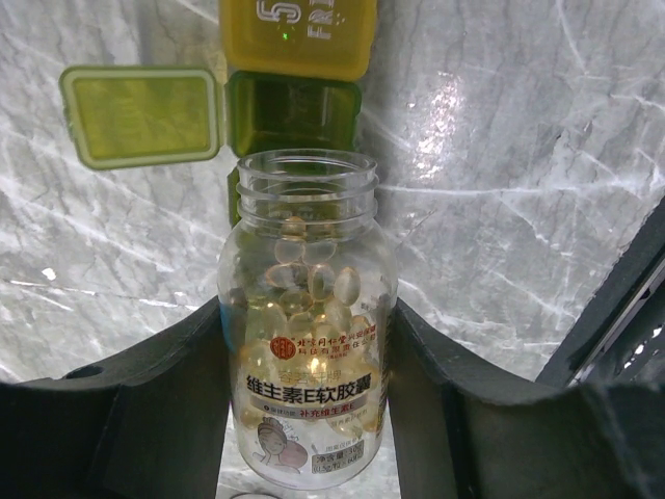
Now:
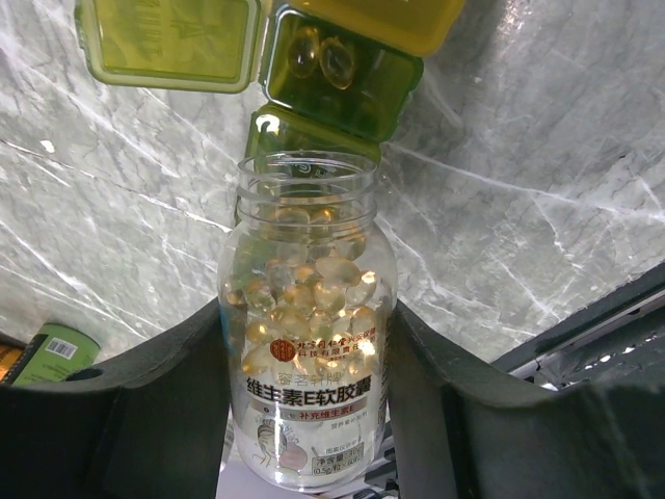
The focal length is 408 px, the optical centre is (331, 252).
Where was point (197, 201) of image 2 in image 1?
[195, 290]
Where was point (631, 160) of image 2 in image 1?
[567, 138]
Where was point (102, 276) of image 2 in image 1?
hidden
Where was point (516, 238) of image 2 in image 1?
[500, 242]
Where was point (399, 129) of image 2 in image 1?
hidden
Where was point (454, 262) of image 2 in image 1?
[452, 285]
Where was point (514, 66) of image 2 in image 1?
[437, 85]
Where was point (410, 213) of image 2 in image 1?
[395, 245]
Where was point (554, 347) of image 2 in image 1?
[587, 358]
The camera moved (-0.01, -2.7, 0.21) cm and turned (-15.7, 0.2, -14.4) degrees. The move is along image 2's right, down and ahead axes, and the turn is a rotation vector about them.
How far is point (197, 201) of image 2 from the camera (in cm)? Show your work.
Same point in image 1: (195, 290)
Lens distortion: small
With the camera's turn undone = (195, 290) rotated by (15.7, -0.2, 14.4) degrees = (199, 142)
Disparity in y = 142 - 201 = -59 px
Pixels from centre = 142 - 252 = -110 px
Depth = (focal length × move down - pixels from centre × move ahead) / disparity = (408 × (-2.7) - (-110) × 0.21) / (-59) = (-1101.6 - (-23.1)) / (-59) = -1078.5 / (-59) = 18.3 cm
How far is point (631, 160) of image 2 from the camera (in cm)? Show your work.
Same point in image 1: (567, 138)
Lens distortion: small
With the camera's turn undone = (567, 138) rotated by (15.7, -0.2, 14.4) degrees = (627, 79)
Disparity in y = 79 - 160 = -81 px
Pixels from centre = 79 - 252 = -173 px
Depth = (focal length × move down - pixels from centre × move ahead) / disparity = (408 × (-2.7) - (-173) × 0.21) / (-81) = (-1101.6 - (-36.33)) / (-81) = -1065.27 / (-81) = 13.2 cm
